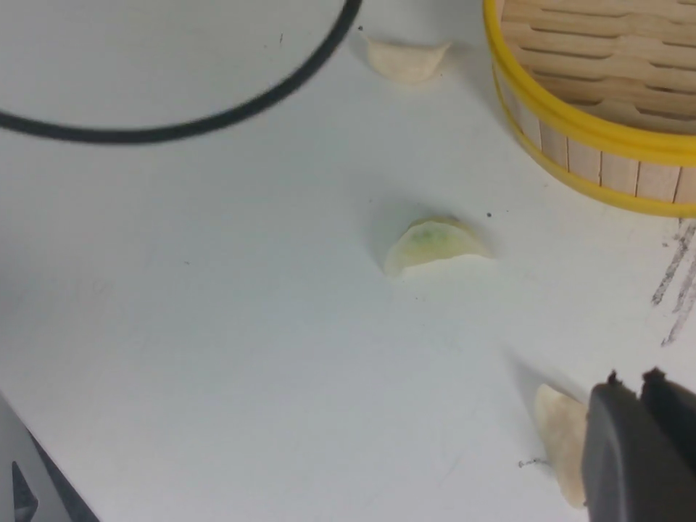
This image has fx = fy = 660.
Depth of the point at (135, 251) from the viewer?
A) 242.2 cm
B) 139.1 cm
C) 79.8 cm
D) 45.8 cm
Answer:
D
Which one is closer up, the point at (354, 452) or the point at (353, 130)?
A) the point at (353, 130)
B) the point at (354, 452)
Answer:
B
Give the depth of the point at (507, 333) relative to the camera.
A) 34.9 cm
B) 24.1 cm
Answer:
A
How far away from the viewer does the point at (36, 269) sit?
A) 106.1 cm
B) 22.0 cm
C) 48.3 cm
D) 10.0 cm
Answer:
C
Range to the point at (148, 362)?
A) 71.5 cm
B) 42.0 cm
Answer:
B
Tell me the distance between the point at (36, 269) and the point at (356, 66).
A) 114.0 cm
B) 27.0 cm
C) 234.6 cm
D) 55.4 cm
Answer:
B
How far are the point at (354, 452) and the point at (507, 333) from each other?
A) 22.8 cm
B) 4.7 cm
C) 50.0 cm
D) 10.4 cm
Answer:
D
